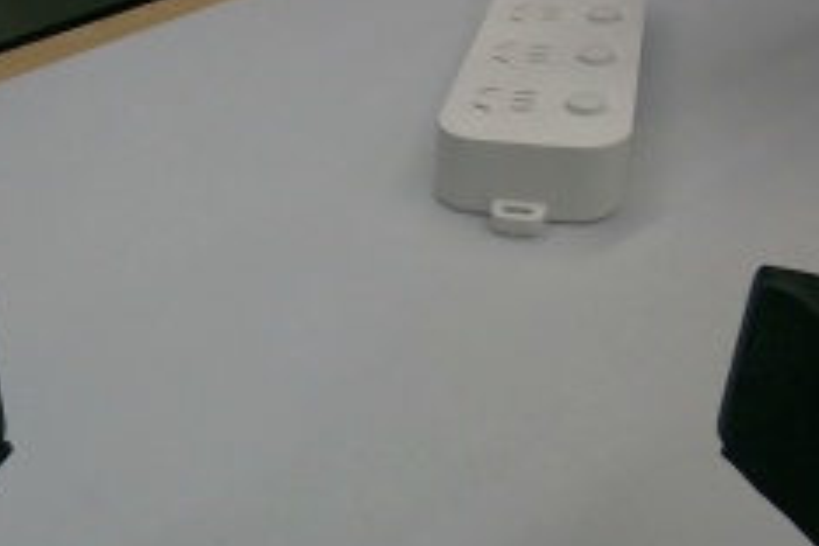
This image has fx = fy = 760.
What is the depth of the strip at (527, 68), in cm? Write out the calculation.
True size ~ 6.8 cm
Endpoints: (465, 62), (639, 80)
Size in the image = sqrt((639 - 465)**2 + (80 - 62)**2) = 175 px
Distance from the camera = focal length * true size / size in the image = 760 * 6.8 / 175 = 29.5 cm
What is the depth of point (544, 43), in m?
0.32
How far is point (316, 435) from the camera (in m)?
0.22
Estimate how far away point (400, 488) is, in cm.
20.3
